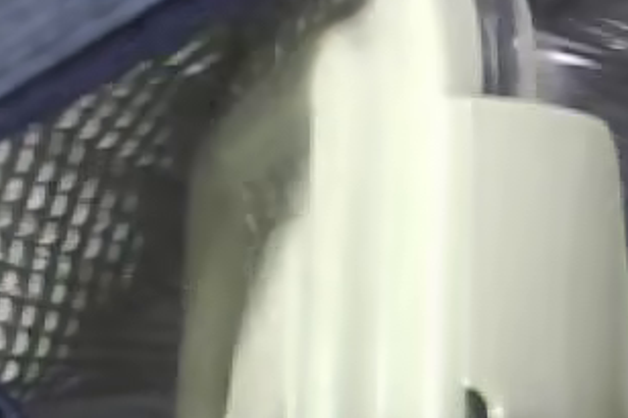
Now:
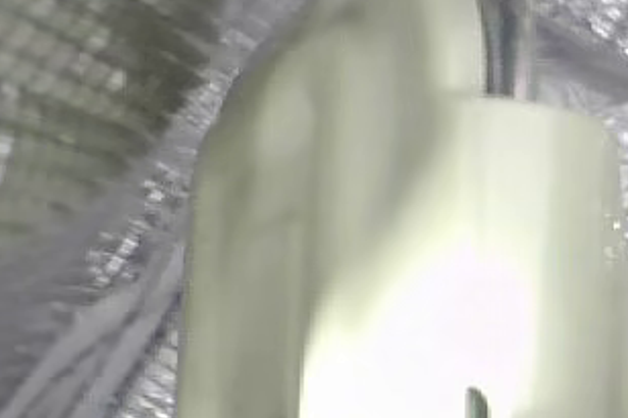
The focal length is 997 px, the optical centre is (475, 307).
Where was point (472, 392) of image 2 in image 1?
moved
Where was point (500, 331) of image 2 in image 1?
moved
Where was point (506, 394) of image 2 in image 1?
moved
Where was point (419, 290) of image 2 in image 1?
moved
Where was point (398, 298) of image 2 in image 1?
moved
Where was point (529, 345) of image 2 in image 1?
moved
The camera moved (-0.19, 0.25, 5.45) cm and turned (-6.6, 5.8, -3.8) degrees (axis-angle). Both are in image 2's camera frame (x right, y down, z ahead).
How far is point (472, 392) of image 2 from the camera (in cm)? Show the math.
In image 1: it moved, so can't triangulate
Estimated depth ≈ 10.1 cm
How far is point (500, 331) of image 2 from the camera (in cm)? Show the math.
In image 1: it moved, so can't triangulate
Estimated depth ≈ 10.1 cm
